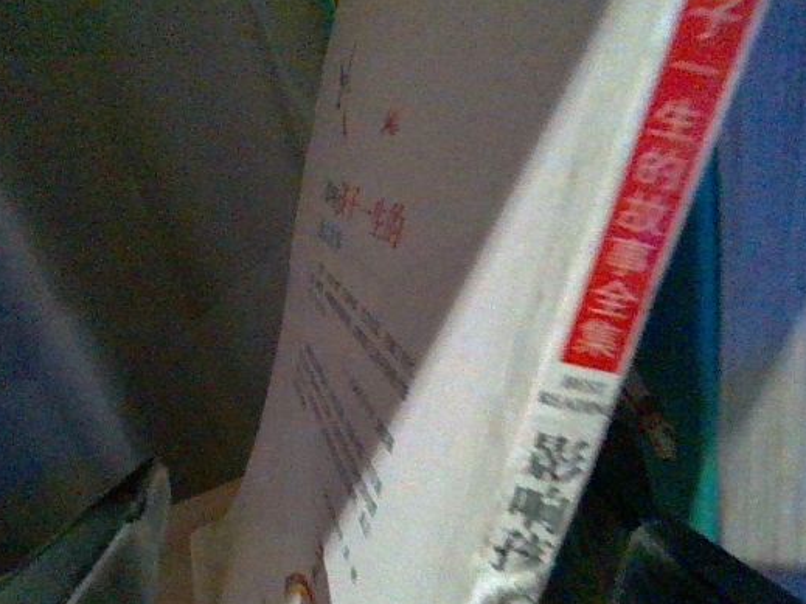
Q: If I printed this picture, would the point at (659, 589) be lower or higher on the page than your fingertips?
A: Lower.
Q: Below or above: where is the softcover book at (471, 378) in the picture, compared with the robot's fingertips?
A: Above.
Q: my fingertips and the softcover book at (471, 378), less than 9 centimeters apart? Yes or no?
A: Yes.
